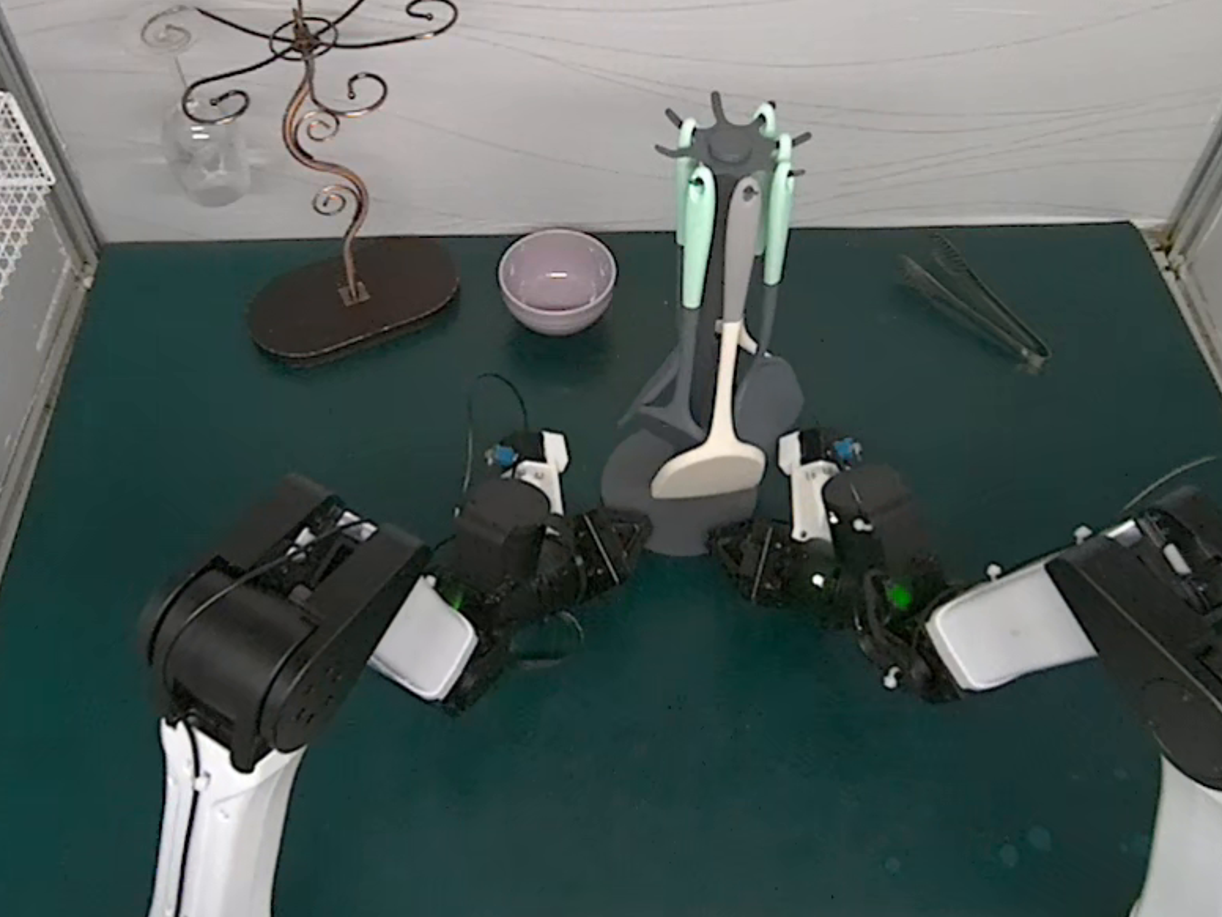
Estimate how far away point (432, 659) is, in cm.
72.9
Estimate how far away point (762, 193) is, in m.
0.730
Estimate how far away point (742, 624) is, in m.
0.974
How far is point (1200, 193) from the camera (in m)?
1.203
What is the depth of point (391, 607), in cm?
58.8
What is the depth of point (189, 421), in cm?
105.4
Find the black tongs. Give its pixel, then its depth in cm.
(937, 271), 122.1 cm
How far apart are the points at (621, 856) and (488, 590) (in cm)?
22.5
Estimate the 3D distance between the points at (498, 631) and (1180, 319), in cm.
79.7
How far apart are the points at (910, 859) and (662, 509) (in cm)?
33.6
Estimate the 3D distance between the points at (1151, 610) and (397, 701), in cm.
45.6
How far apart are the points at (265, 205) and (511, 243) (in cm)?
23.6
